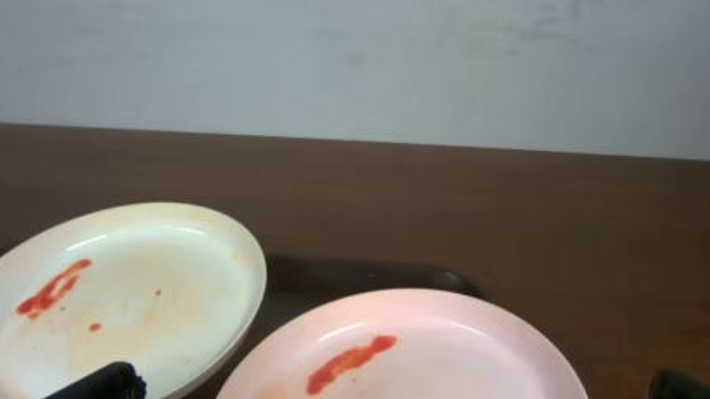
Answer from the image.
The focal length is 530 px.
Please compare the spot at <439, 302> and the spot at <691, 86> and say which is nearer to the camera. The spot at <439, 302>.
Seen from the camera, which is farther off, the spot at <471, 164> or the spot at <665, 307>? The spot at <471, 164>.
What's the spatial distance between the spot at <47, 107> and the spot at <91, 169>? About 7 inches.
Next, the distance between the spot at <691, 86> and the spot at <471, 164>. About 10 inches.
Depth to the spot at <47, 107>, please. About 27 inches.
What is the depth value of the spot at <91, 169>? About 23 inches.
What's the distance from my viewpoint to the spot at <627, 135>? About 23 inches.
